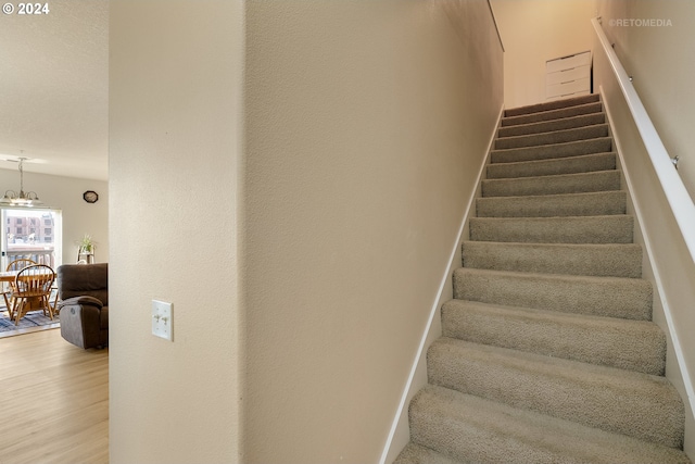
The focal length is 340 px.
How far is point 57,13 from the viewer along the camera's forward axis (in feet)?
6.26

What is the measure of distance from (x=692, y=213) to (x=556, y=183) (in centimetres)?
172

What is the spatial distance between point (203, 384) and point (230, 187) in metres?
0.49

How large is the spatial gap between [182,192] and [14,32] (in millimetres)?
2286

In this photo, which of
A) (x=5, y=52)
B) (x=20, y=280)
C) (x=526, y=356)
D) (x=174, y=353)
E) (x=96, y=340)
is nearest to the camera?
(x=174, y=353)

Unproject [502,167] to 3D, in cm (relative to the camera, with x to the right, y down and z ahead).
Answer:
(137, -57, 301)

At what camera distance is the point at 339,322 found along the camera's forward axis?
3.55 ft

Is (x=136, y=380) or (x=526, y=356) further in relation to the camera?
(x=526, y=356)

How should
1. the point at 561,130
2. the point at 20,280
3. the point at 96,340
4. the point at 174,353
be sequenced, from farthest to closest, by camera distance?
1. the point at 20,280
2. the point at 96,340
3. the point at 561,130
4. the point at 174,353

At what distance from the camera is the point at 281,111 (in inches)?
34.1

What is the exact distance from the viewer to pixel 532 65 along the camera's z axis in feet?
18.1

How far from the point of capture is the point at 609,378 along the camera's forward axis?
4.52 ft

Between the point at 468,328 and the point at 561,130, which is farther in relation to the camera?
the point at 561,130

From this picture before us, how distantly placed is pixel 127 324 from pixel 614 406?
1766mm

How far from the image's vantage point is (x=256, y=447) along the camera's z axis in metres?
0.81

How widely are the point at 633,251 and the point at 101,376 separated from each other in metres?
4.26

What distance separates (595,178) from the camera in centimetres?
246

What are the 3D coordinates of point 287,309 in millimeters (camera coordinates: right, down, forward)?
(-157, 201, 884)

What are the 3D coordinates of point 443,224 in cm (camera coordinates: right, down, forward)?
(56, -4, 198)

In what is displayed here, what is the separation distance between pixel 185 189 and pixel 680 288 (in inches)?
70.6

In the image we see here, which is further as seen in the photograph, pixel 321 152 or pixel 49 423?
pixel 49 423

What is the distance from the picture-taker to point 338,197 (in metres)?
1.07

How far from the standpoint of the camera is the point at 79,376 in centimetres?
319
